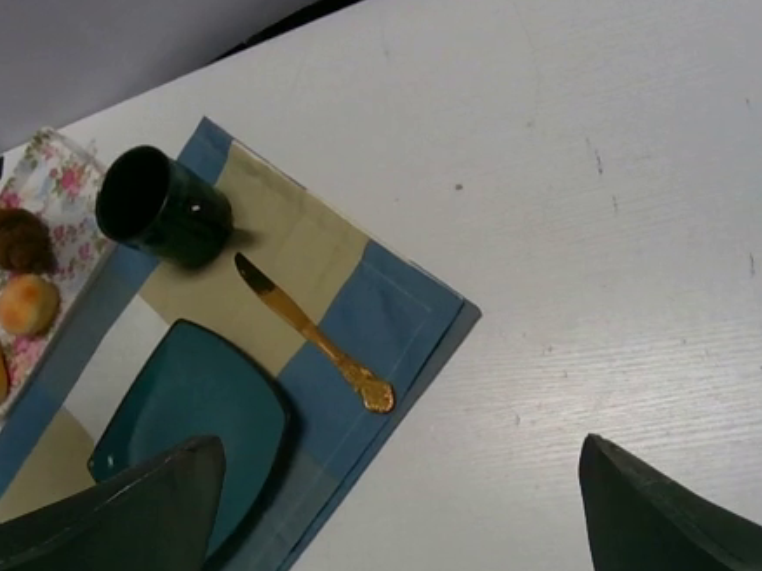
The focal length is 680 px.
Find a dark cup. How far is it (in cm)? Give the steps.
Pixel: (133, 214)
Edges: (105, 179), (225, 239)
Span in pixels = sqrt((225 - 105)^2 + (239 - 179)^2) = 134 px
Physical span: about 11.5 cm
Depth = focal length * physical span / span in pixels = 680 * 11.5 / 134 = 58.4 cm
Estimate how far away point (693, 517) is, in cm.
10.1
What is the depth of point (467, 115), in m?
0.557
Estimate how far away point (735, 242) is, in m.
0.449
